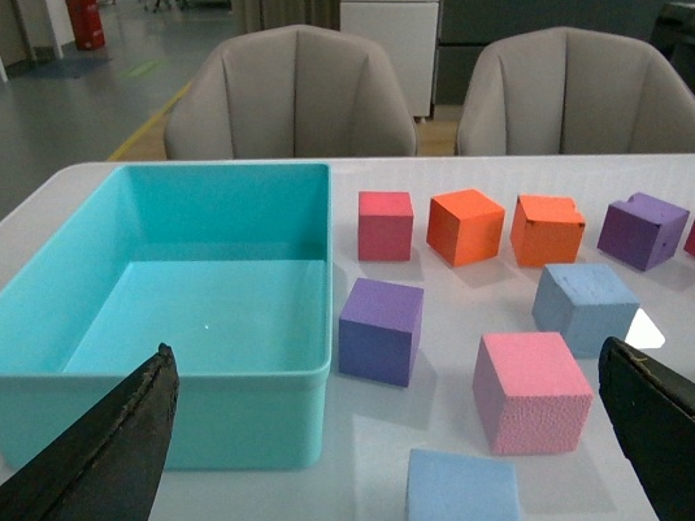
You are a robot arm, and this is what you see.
From where the picture was taken, the pale blue block near (461, 496) is about 273 mm away.
To line up with the pale blue block near (461, 496), the gripper must shift right.
